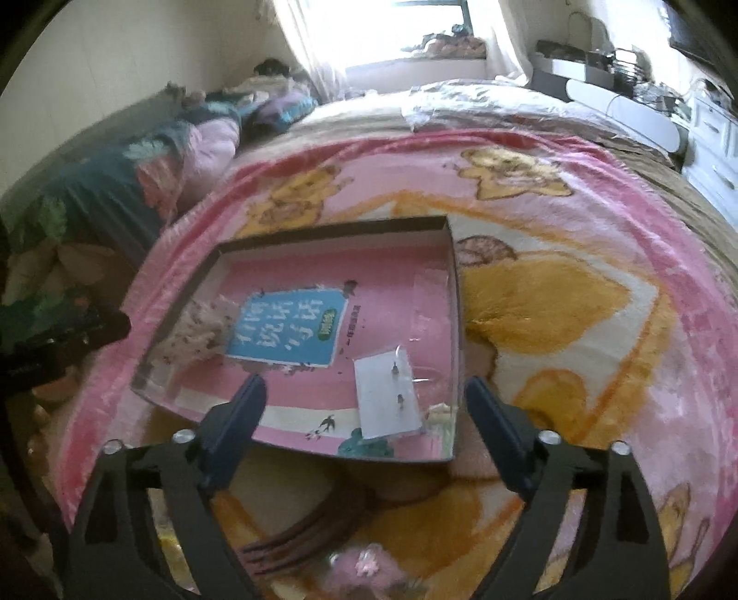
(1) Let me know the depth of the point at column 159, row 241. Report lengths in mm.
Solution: 437 millimetres.
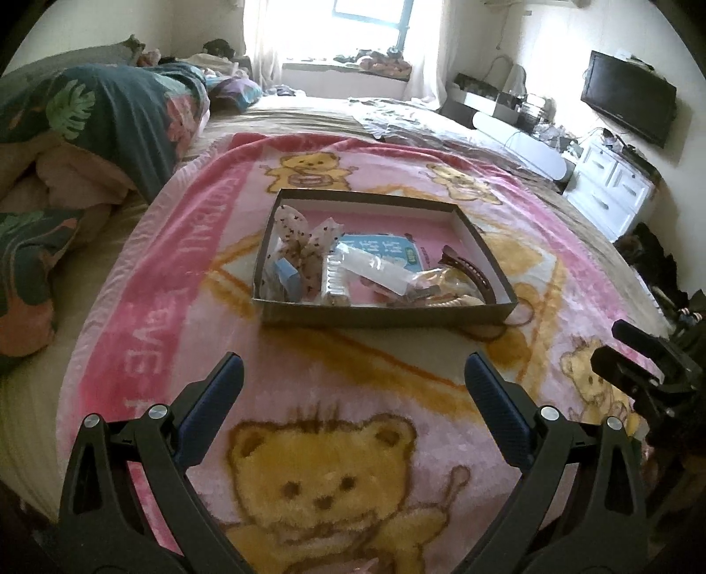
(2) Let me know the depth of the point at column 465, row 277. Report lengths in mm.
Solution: 318 millimetres.
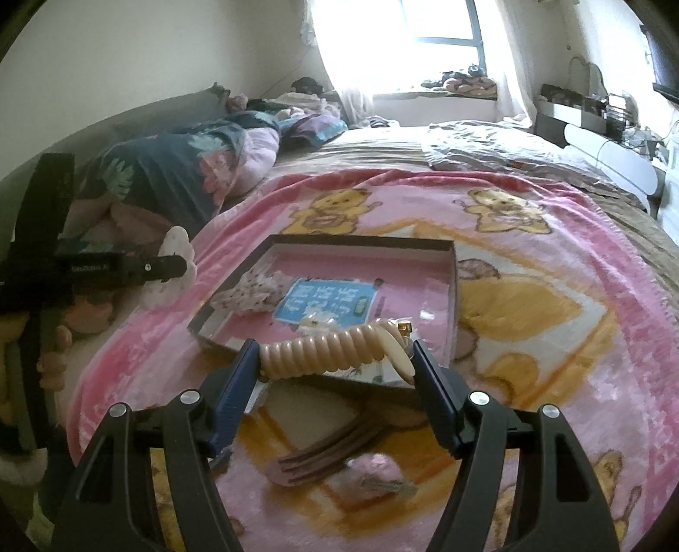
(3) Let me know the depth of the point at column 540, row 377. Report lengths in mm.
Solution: 198 millimetres.
